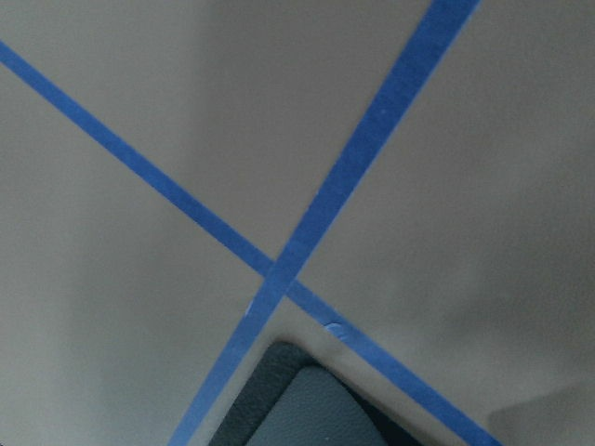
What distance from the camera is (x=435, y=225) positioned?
0.430 feet

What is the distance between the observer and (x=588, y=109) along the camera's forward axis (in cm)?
10.3

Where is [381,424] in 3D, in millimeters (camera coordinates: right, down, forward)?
(34, 81, 172)

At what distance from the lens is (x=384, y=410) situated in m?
0.169

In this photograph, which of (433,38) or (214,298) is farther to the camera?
(214,298)

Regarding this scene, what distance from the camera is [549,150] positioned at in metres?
0.110

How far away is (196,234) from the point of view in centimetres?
18.1

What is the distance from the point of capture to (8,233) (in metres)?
0.252

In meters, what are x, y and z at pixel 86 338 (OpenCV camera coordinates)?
(-0.125, 0.069, 0.253)

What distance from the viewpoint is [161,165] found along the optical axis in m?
0.176

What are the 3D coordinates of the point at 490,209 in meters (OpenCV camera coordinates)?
(0.055, -0.003, 0.122)

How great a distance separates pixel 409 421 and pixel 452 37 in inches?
5.34

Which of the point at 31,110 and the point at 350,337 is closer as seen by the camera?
the point at 350,337

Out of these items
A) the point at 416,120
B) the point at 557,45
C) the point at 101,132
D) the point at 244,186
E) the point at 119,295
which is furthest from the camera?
the point at 119,295

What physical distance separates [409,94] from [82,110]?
0.142m

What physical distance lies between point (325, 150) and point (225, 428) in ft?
0.518

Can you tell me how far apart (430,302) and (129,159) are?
0.439 ft

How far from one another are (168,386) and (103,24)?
0.585 feet

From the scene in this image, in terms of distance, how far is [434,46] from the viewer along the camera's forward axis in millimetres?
113

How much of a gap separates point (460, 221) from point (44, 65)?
0.603 ft

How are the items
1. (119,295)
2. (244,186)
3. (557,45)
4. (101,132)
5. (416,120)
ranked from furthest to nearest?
1. (119,295)
2. (101,132)
3. (244,186)
4. (416,120)
5. (557,45)

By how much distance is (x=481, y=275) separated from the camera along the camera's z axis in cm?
13.0

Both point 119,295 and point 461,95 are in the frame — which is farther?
point 119,295
